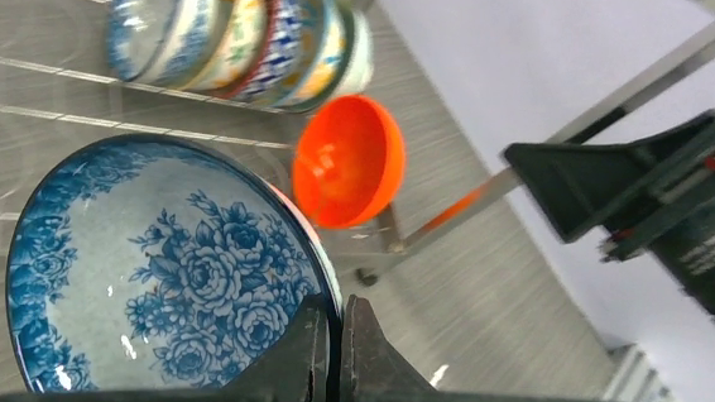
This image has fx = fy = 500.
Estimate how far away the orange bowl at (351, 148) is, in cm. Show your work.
Real size ~ 11.2 cm
Opposite edges: (348, 95), (348, 226)
Size in pixels = 226 - 95 = 131 px
Distance from the camera = focal length * real size / size in pixels = 500 * 11.2 / 131 = 42.7 cm
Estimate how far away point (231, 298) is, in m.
0.170
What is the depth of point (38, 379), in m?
0.175
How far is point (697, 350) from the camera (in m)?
0.643
